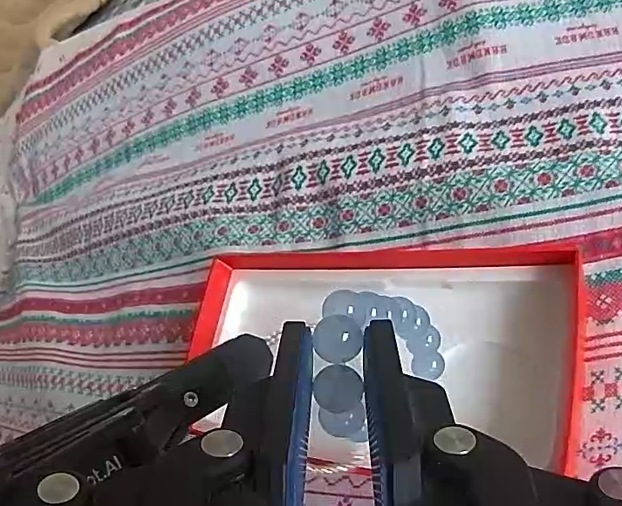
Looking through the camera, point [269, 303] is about 270 millimetres away.
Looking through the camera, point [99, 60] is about 524 millimetres away.
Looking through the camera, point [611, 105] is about 247 millimetres away.
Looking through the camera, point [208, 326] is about 270 millimetres away.
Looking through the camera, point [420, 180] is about 282 millimetres away.
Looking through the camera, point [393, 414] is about 88 millimetres away.
